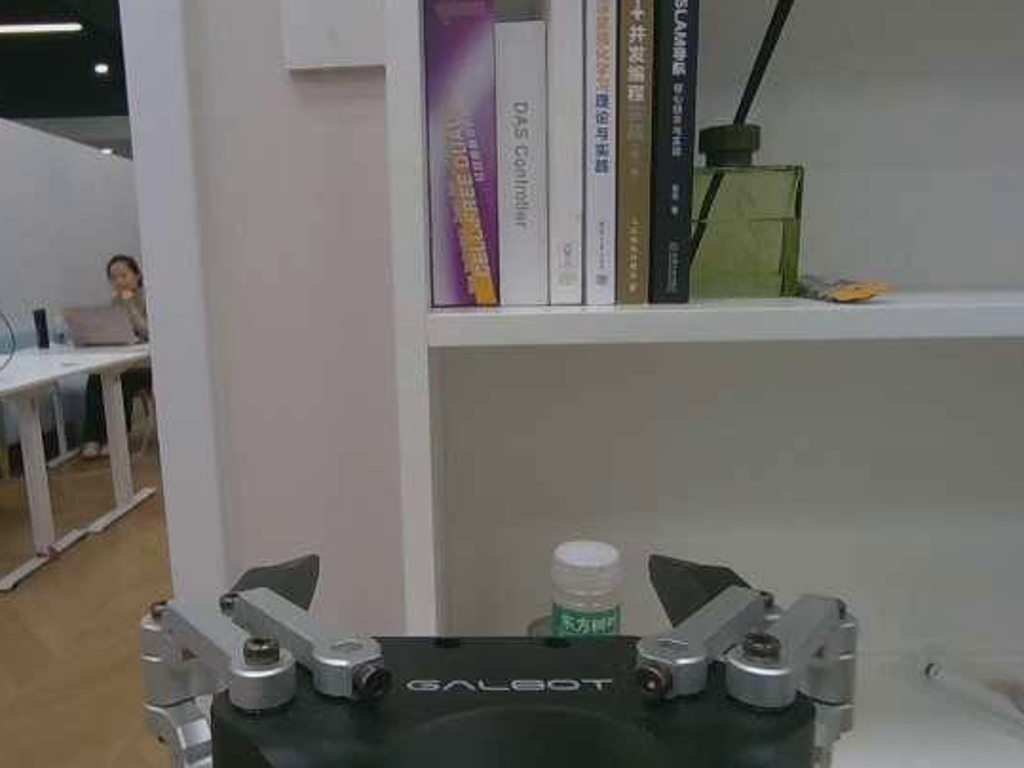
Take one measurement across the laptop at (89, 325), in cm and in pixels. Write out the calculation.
Real size: about 34.2 cm
Opposite edges: (67, 327), (130, 324)
Size in pixels = sqrt((130 - 67)^2 + (327 - 324)^2) = 63 px
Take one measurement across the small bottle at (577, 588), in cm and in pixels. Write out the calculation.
Real size: about 3.9 cm
Opposite edges: (553, 588), (620, 588)
Size in pixels = 620 - 553 = 67 px
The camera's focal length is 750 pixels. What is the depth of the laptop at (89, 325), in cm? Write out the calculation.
Depth = focal length * real size / size in pixels = 750 * 34.2 / 63 = 407.1 cm
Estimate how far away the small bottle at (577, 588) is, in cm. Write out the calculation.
Depth = focal length * real size / size in pixels = 750 * 3.9 / 67 = 43.7 cm
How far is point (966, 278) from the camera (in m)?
0.643
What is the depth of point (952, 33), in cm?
60.5
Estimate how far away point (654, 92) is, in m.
0.447
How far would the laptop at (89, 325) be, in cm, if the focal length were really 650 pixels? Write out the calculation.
Depth = focal length * real size / size in pixels = 650 * 34.2 / 63 = 352.9 cm
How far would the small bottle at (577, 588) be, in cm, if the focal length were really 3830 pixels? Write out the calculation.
Depth = focal length * real size / size in pixels = 3830 * 3.9 / 67 = 222.9 cm
